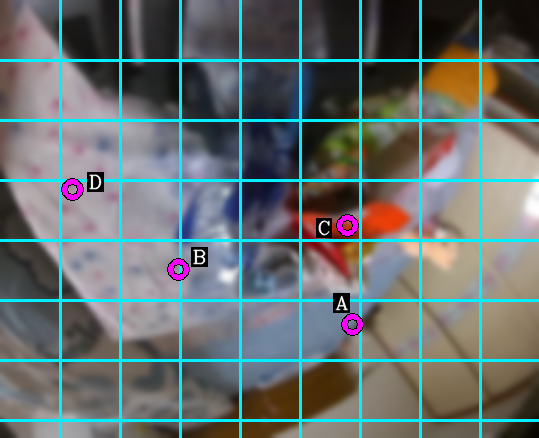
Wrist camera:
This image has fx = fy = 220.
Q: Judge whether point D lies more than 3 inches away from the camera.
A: Yes.
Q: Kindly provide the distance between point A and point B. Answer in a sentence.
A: The 3D distance between point A and point B comes to 60.4 inches.
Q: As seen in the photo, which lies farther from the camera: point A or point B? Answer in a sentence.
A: From the camera's viewpoint, the farther of point A and point B is point A.
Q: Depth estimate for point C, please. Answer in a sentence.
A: Measured from the camera, point C is 4.8 inches away.
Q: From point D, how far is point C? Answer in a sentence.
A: As the crow flies, point D to point C is 6.5 inches.
